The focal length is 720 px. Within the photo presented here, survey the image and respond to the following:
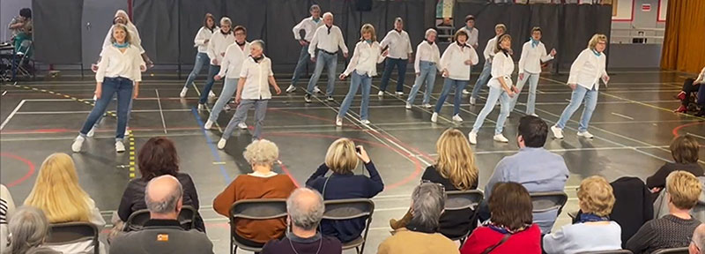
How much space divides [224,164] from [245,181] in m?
4.39

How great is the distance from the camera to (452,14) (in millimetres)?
23938

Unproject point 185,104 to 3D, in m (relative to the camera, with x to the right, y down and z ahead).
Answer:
(-3.53, -0.47, 15.12)

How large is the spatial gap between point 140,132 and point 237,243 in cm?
709

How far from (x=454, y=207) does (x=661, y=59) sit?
2486 centimetres

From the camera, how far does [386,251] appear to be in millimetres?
4180

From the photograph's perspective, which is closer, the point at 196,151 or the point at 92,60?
the point at 196,151

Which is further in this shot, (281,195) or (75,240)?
(281,195)

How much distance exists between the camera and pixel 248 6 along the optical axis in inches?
845

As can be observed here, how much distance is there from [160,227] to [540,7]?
22382 mm

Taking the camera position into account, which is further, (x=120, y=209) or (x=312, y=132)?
(x=312, y=132)

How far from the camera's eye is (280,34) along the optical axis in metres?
21.9

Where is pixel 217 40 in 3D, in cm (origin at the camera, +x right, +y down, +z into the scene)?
(-270, -173, 1428)

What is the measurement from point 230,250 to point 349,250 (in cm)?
118

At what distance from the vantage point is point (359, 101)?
1631 cm

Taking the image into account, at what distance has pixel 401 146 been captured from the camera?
1130 centimetres

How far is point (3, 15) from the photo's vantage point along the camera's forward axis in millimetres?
18594

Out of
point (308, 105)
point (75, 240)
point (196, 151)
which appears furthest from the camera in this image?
point (308, 105)

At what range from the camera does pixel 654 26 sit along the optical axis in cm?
2752

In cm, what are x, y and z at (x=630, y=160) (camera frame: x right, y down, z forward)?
(421, 50, 1084)

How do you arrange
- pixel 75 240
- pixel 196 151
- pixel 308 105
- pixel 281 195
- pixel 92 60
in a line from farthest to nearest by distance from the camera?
1. pixel 92 60
2. pixel 308 105
3. pixel 196 151
4. pixel 281 195
5. pixel 75 240

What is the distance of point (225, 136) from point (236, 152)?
390 mm

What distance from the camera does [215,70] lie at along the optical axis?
14367 mm
